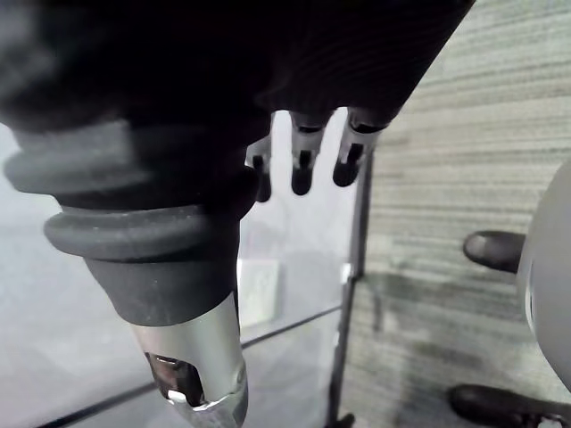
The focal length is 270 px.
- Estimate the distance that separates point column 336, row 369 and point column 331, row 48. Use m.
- approx 0.710 metres
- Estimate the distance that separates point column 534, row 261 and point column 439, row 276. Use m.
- approx 0.400 metres
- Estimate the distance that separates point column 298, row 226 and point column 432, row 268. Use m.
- approx 0.313 metres
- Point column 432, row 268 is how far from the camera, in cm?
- Close to 56.2 centimetres.
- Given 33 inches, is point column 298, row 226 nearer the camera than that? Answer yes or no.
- Yes.
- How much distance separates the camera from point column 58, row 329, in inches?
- Somewhere near 8.0 inches.
